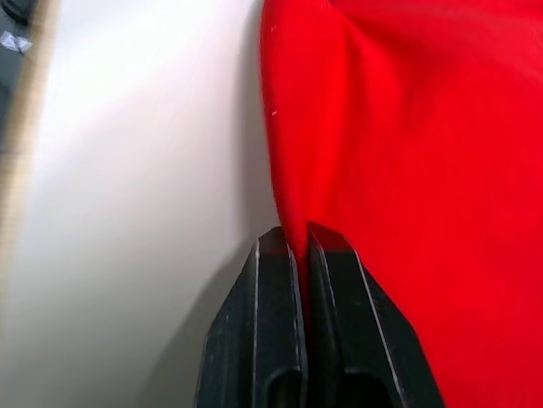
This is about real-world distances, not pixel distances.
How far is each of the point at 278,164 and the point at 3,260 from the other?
0.218 feet

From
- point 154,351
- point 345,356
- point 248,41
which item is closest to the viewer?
point 345,356

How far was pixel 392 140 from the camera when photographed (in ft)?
0.398

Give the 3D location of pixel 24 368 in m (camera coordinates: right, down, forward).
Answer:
(-0.049, 0.032, 0.077)

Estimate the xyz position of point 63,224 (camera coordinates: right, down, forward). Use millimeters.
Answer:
(-49, 5, 92)

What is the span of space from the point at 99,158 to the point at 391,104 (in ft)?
0.300

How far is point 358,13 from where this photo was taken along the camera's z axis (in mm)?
149

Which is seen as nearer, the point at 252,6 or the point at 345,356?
the point at 345,356

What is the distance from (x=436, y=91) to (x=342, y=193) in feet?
0.191

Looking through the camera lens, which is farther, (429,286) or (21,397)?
(429,286)

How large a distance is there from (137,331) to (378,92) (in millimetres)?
102

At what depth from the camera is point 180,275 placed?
0.305 feet

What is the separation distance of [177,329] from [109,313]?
0.050 ft

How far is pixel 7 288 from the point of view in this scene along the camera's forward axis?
0.083 metres

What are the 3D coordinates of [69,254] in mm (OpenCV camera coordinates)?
(-46, 12, 89)

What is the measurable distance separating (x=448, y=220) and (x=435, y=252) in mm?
12

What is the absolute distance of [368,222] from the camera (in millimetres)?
107

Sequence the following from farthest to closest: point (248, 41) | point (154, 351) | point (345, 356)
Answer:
point (248, 41) → point (154, 351) → point (345, 356)

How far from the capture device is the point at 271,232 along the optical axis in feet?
0.275

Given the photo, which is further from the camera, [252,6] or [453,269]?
[252,6]

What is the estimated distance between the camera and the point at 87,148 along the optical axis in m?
0.103

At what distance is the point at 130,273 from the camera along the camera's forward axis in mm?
91

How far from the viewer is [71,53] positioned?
119 mm
